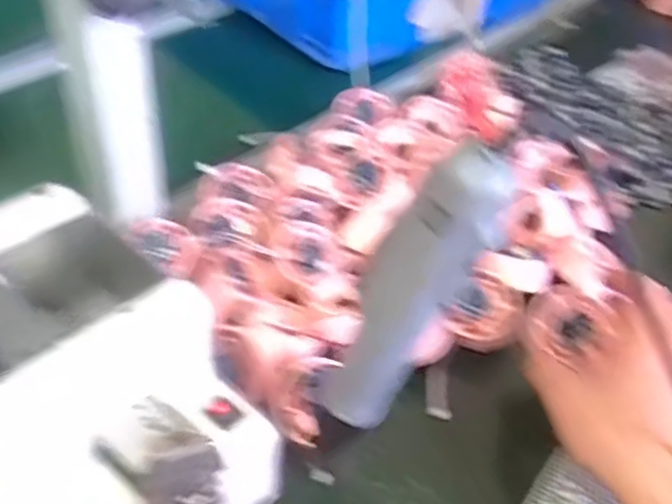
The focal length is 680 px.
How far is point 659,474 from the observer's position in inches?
13.35

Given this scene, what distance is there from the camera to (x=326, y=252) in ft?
1.675

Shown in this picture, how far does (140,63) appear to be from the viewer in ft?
1.535

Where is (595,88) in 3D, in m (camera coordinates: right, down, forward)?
(0.314, -0.197, 0.829)

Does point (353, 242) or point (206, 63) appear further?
point (206, 63)

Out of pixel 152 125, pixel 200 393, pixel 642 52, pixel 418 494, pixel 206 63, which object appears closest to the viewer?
pixel 200 393

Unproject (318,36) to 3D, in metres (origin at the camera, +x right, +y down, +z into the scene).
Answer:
(-0.022, -0.260, 0.828)

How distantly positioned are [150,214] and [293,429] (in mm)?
214

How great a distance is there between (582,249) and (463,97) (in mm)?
244

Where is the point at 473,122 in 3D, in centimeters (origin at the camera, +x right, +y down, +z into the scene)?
(13.7, -12.8, 68.1)

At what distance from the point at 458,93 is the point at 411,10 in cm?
21.6

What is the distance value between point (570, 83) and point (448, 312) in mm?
460

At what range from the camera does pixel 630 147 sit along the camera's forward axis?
717 millimetres

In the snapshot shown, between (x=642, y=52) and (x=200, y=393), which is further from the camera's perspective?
(x=642, y=52)

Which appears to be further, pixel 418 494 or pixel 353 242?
pixel 353 242

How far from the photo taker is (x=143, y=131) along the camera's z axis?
49.1 cm

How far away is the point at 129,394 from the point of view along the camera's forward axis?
1.052 feet

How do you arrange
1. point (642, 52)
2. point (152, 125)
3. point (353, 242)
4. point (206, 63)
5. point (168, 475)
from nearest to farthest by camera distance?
point (168, 475), point (152, 125), point (353, 242), point (642, 52), point (206, 63)

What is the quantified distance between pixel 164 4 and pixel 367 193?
21.4 centimetres

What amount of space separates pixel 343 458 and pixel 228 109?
747 mm

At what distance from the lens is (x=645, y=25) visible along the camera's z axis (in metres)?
1.047

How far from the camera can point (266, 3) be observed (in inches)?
34.25

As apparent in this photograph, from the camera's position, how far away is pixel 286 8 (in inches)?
33.36
